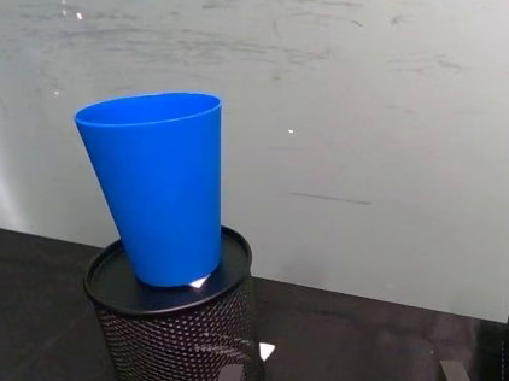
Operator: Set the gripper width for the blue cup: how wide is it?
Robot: Maybe 5.0 centimeters.
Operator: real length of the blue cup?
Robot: It's about 9.3 centimeters long.
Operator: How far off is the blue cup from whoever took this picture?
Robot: Approximately 18.7 centimeters.
